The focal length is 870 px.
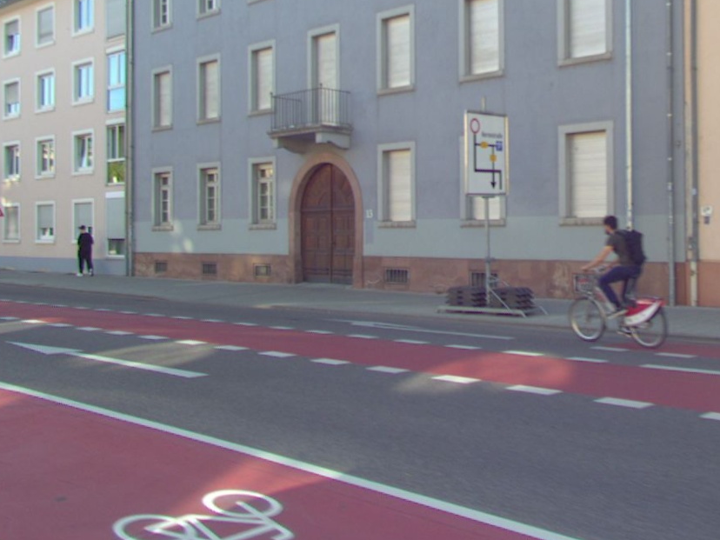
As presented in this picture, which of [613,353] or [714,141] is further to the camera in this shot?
[714,141]

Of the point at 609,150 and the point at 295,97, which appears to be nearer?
the point at 609,150

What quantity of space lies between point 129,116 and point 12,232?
1060 cm

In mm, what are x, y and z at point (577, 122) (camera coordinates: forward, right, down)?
(18081, 4682, -3077)

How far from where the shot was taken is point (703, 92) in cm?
1600

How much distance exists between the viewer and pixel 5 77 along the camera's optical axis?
1573 inches

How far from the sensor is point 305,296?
74.3 feet

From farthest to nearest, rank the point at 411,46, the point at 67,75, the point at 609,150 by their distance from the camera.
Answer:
the point at 67,75
the point at 411,46
the point at 609,150

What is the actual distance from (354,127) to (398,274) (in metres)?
4.13

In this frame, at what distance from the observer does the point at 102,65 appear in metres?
33.9

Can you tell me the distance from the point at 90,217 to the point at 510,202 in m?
20.6

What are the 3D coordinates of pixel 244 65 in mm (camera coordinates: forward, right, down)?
(27094, -3490, -6162)

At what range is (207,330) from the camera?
46.2ft

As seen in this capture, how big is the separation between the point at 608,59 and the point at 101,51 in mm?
22511

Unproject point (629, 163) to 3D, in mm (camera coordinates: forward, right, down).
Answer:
(17294, 5558, -2137)

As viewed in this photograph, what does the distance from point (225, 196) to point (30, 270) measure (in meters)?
14.2

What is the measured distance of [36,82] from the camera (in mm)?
37838

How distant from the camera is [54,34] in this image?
36.6 m

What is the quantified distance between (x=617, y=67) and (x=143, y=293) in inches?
580

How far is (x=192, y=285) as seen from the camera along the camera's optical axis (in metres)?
27.6

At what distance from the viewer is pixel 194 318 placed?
16.8 metres

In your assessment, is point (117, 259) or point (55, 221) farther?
point (55, 221)

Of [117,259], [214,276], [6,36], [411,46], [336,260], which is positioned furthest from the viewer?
[6,36]
